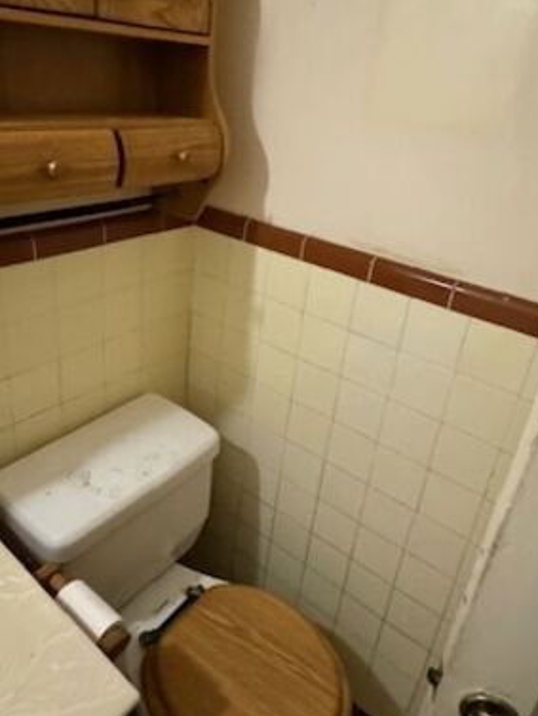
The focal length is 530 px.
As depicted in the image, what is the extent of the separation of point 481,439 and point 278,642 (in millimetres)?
591

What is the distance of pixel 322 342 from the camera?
115cm

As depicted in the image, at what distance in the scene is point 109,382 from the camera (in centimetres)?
121

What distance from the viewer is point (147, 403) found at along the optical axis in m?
1.27

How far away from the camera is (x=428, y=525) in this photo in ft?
3.75

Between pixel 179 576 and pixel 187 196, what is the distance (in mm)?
884

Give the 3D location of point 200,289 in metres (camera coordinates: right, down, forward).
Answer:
(-0.18, -0.18, 1.31)

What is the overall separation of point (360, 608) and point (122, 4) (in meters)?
1.34

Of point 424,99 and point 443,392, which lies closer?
point 424,99

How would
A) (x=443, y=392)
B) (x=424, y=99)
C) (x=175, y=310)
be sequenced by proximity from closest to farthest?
1. (x=424, y=99)
2. (x=443, y=392)
3. (x=175, y=310)

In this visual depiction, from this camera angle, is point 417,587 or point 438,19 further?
point 417,587

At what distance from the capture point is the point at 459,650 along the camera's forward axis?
679mm

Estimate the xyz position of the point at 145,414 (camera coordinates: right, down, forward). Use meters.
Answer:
(-0.29, 0.12, 1.23)

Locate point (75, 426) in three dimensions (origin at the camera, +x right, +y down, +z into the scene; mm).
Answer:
(-440, 146, 1177)

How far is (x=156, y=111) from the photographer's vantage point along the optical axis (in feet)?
3.35

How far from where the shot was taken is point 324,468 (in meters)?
1.26

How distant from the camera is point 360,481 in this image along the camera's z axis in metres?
1.21

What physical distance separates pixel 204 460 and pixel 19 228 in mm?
617

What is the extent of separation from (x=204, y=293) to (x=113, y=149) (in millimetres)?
546

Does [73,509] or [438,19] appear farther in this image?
[73,509]

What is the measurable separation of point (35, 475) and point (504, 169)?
3.31 ft

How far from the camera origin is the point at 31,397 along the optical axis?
106 cm

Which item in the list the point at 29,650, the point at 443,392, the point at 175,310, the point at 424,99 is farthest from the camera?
the point at 175,310
